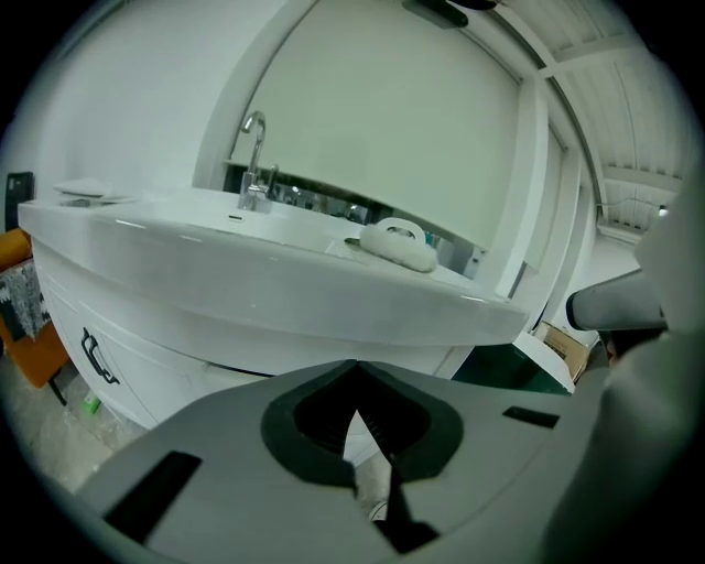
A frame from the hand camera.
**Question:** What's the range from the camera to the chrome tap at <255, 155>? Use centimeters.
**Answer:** 36.6

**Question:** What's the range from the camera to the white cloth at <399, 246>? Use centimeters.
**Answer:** 32.6

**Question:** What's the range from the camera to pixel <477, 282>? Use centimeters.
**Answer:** 99.5

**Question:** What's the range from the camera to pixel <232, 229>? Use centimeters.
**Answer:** 36.9

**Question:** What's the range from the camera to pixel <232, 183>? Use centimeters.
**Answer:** 62.6

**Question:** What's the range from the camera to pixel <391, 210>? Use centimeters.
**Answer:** 77.4

